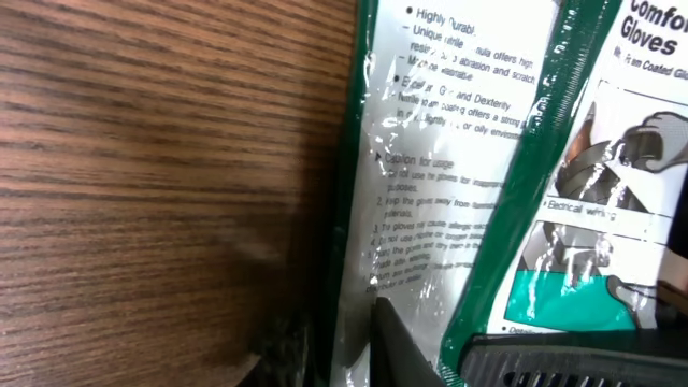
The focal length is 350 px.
Query: From this vantage point, how far off is the package located at <452, 161>? (Unit: mm) Digits only.
Result: 100
Query: How far is the spot at pixel <306, 286> from me, looking through this camera? (Unit: mm) Digits only.
Result: 97
Query: What's the depth of the spot at pixel <333, 329> in this frame? (Unit: mm) Digits only.
Result: 93
Query: How far would I have to move to get from the spot at pixel <333, 329> to the package located at <452, 161> in a straight line? (Unit: mm) Digits only.
Result: 57
Query: Work out how far the spot at pixel <283, 309> is from the camera's viewpoint. (Unit: mm) Digits only.
Result: 95
Query: Work out how far the spot at pixel <418, 41> is from the camera's viewpoint. (Unit: mm) Digits only.
Result: 89
